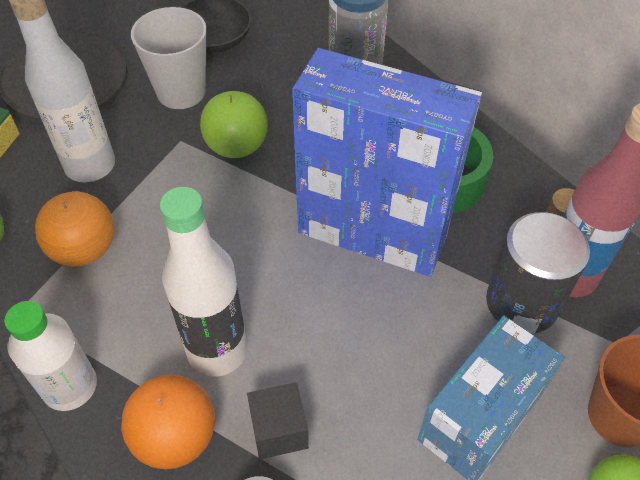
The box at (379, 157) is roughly 156 millimetres across.
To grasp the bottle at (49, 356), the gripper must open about 50 millimetres.
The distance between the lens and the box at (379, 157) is 651 millimetres.
